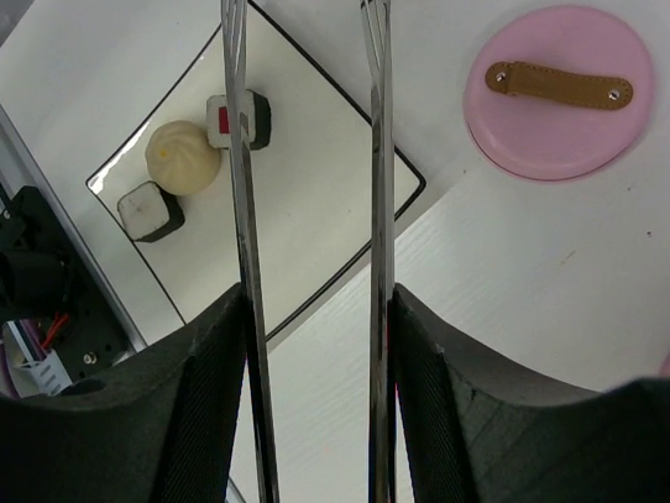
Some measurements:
Input: Which way should the camera pan to bring the pink lid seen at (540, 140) to the middle of the frame: right or left?
A) left B) right
Output: B)
Input: Suppose the lens faces north horizontally: is the pink lid more to the west or east of the image centre?
A) east B) west
Output: A)
Input: If the brown strip handle were nudged toward the picture's centre line, which way would it travel, right or left?
A) right B) left
Output: B)
Input: Which side of centre, right or left, is the only one the brown strip handle is absent from?
A) right B) left
Output: B)
